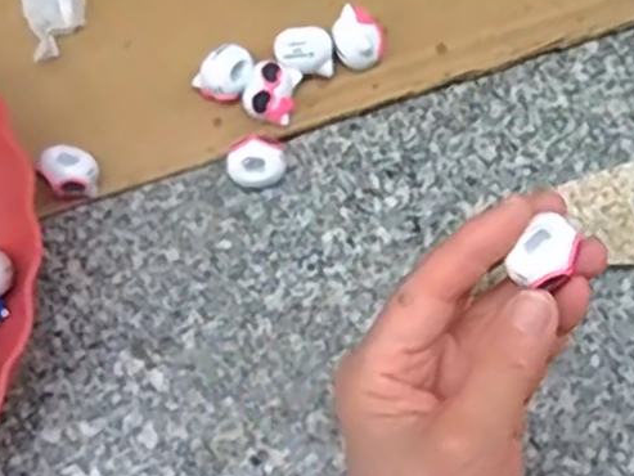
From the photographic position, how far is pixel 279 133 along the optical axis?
0.394 meters

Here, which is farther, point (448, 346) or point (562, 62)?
point (562, 62)

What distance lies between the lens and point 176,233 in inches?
15.42

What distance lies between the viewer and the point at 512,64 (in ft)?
1.315

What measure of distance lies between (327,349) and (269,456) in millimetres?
50

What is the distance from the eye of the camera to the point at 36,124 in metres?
0.401

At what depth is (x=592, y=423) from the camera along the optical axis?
0.355 meters

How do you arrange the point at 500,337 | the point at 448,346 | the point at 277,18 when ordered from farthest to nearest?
1. the point at 277,18
2. the point at 448,346
3. the point at 500,337

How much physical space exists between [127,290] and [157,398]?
0.164 feet

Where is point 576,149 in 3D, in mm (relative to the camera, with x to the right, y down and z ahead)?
(118, -40, 390)

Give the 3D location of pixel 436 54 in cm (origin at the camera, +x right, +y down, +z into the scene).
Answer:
(5.6, -8.5, 40.0)

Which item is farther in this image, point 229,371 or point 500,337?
point 229,371

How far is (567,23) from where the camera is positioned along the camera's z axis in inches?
15.74

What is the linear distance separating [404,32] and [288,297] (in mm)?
136

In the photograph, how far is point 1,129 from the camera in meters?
0.354

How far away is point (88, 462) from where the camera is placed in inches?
14.35

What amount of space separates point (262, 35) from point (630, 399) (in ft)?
0.759

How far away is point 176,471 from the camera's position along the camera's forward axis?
0.362m

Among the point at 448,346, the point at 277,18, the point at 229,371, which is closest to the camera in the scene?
the point at 448,346

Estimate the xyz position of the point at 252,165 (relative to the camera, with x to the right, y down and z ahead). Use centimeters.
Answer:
(-2.8, -3.2, 38.0)

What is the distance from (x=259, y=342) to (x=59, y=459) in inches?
3.77

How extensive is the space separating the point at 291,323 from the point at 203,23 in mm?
150
